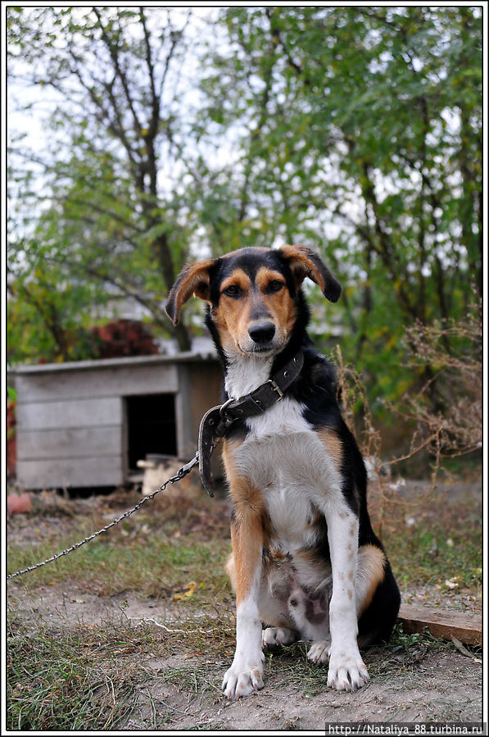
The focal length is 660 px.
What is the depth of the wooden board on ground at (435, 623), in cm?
303.1
